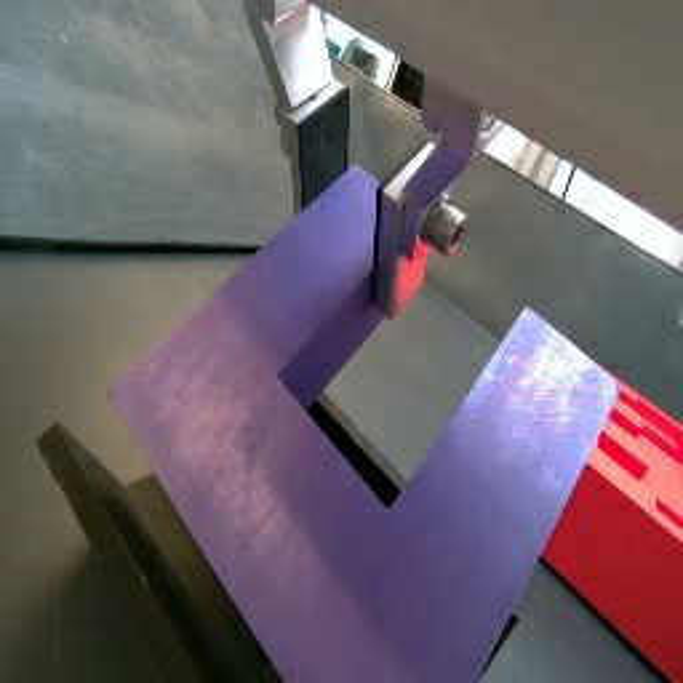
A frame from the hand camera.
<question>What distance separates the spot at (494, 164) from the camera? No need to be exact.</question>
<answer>21 inches</answer>
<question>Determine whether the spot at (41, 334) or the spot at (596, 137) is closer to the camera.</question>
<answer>the spot at (596, 137)</answer>
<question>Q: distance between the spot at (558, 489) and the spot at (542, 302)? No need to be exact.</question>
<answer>16 inches</answer>
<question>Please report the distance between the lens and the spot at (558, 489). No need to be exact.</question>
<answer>6 inches</answer>
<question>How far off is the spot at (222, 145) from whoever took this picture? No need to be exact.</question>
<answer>14 inches</answer>
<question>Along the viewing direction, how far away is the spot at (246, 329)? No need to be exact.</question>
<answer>7 inches</answer>
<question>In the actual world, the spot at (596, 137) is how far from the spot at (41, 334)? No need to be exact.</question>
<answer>9 inches</answer>
